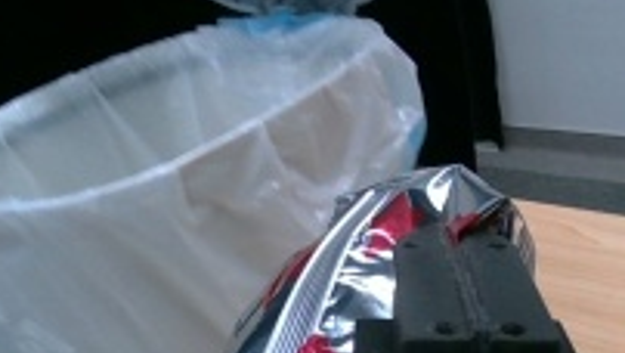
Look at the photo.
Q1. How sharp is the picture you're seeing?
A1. The picture is rather soft and blurry, with little fine detail.

Q2. Camera-wise, the point at <17, 162> or the point at <601, 314>, which is closer?
A2. The point at <17, 162>

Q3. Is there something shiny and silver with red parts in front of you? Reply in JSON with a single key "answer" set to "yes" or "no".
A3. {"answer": "yes"}

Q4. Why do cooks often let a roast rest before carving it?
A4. Resting helps the meat hold on to more of its juices when it's cut.

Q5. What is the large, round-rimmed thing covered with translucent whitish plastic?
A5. A bin with a plastic liner

Q6. What is the distance between the camera and the point at <122, 78> (cm)?
A6. 40.8 centimetres

Q7. Estimate depth: the lined bin seen at <140, 212>. Use cm.
A7. 23.0 centimetres

